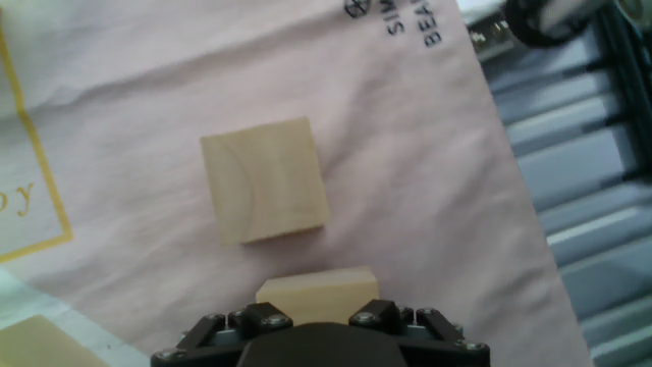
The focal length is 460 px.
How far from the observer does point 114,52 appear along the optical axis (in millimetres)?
301

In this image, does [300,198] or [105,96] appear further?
[105,96]

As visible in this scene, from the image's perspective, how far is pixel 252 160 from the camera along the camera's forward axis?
246 mm

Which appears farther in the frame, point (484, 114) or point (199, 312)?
point (484, 114)

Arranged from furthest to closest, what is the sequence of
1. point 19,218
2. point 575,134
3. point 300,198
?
point 575,134 > point 19,218 > point 300,198

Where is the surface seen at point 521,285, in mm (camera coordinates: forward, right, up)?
(309, 128, -71)

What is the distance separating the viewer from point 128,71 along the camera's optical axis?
301mm

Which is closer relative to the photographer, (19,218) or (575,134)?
(19,218)

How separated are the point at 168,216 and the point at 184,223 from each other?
0.01 meters

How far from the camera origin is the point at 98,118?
11.74 inches

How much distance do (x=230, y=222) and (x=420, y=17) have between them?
7.46 inches

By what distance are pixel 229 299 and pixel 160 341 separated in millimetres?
49

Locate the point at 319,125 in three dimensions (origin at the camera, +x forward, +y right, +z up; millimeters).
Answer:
(309, -7, 36)

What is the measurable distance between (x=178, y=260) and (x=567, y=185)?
267mm

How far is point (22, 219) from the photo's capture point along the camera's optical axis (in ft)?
0.95

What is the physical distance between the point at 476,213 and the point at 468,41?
11.7 cm

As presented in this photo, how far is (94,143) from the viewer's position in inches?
11.69

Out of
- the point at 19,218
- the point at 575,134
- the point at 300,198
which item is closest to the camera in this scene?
the point at 300,198

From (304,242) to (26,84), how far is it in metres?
0.20

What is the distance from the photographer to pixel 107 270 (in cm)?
29.1

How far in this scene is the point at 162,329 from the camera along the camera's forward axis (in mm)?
292

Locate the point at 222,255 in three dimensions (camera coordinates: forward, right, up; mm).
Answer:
(298, -69, -49)

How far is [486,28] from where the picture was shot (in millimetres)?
307
